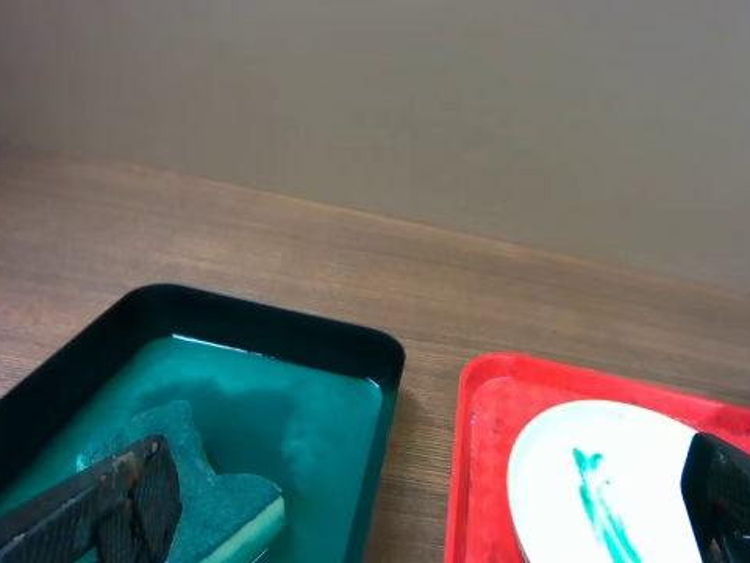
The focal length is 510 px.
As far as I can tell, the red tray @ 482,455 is 32.0 cm from the camera.
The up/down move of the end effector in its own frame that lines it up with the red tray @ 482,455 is 16.7 cm down.
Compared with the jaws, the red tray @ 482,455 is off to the right.
